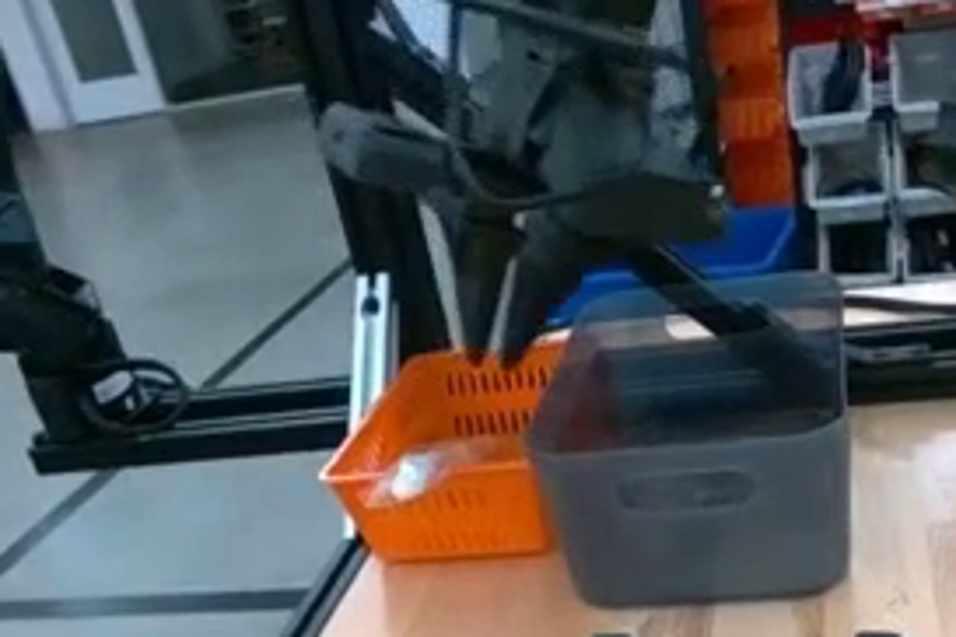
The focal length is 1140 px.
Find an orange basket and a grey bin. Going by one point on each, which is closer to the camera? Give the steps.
Orange basket: at (449, 397), depth ≈ 65.5 cm
Grey bin: at (688, 456), depth ≈ 45.1 cm
Depths: 45.1 < 65.5
Closer: grey bin
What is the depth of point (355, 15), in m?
0.57
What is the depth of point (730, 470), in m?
0.45
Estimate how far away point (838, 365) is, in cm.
57.3
